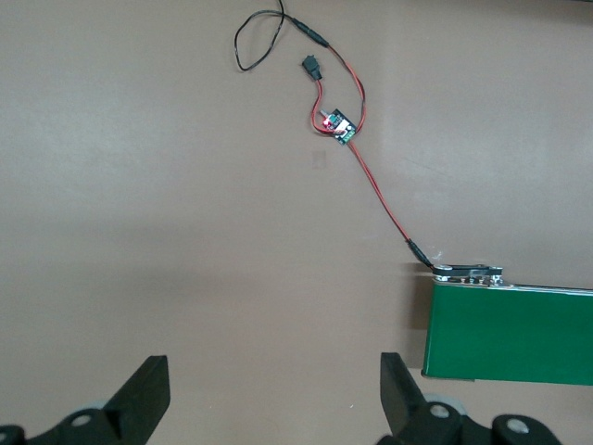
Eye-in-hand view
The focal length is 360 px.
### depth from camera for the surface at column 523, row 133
23.2 inches

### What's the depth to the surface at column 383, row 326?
24.6 inches

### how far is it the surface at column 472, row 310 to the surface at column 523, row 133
12.0 inches

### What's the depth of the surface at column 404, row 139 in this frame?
23.2 inches

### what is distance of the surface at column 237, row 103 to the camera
22.7 inches

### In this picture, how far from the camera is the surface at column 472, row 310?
21.8 inches

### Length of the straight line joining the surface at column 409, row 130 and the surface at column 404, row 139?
0.7 inches

